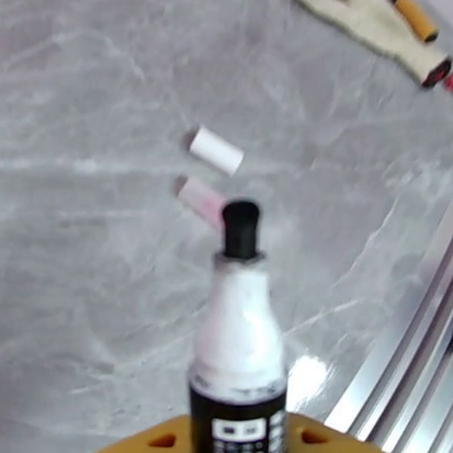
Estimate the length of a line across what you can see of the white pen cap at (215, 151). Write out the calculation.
Physical size ≈ 3.2 cm
Edge pixels: (193, 138), (240, 166)
Size in the image = sqrt((240 - 193)^2 + (166 - 138)^2) = 55 px
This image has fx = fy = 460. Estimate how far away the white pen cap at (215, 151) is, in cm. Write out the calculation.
Depth = focal length * physical size / size in the image = 460 * 3.2 / 55 = 26.8 cm
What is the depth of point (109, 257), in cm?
24.0
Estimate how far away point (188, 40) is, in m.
0.315
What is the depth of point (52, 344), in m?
0.211
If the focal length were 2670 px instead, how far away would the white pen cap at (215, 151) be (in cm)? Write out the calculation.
Depth = focal length * physical size / size in the image = 2670 * 3.2 / 55 = 155.3 cm
